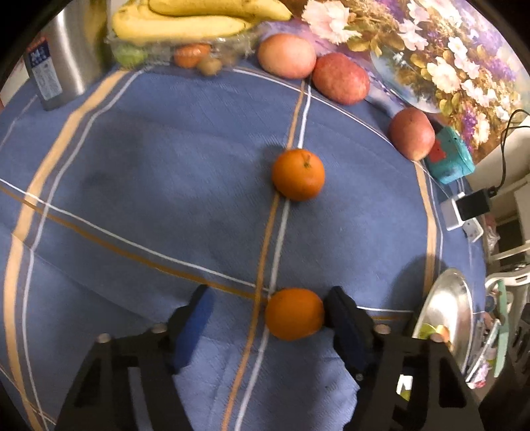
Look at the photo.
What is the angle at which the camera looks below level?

~65 degrees

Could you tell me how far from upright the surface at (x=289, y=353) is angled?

~90 degrees

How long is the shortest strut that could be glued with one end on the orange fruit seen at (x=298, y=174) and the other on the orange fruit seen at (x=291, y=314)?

~63 millimeters

